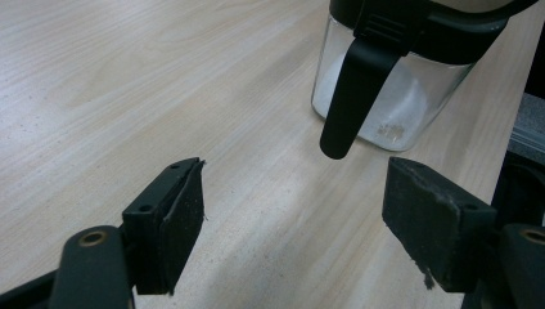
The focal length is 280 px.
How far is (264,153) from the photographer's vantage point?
6.76 inches

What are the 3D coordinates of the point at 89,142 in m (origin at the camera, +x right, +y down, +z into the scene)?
(-0.112, -0.008, 0.170)

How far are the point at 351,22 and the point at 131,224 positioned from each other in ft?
0.390

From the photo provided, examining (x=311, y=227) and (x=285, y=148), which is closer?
(x=311, y=227)

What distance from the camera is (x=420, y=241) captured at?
0.256 ft

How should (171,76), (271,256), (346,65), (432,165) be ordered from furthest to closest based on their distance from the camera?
(171,76) → (432,165) → (271,256) → (346,65)

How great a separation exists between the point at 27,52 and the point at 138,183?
0.532 ft

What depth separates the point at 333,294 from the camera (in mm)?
128

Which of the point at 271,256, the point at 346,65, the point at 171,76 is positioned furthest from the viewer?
the point at 171,76

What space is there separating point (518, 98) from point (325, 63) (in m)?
0.170

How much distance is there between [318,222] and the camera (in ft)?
0.486

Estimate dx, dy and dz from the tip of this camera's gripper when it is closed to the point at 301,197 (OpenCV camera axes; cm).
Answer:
(0.6, 1.6, 4.3)

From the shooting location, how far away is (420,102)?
147mm

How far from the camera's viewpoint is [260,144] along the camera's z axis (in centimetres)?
17.6

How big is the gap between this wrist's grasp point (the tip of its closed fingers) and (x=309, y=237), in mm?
47

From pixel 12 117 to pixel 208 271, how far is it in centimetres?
16.5

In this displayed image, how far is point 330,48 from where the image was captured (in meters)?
0.150

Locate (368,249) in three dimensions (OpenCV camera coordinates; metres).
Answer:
(0.048, 0.048, 0.141)

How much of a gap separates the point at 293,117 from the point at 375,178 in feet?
0.216

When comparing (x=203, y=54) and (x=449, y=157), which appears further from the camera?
(x=203, y=54)

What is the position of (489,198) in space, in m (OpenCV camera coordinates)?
(0.126, 0.026, 0.161)

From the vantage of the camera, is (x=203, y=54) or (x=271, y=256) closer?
(x=271, y=256)

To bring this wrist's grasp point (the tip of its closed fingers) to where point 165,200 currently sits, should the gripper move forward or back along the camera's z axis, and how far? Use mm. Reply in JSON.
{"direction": "back", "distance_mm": 41}

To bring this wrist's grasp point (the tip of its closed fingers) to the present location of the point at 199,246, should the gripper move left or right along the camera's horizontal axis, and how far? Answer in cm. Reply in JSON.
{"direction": "left", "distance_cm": 4.6}

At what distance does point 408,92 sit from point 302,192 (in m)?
0.076

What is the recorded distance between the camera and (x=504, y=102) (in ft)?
0.694

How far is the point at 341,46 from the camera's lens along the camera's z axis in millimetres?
143
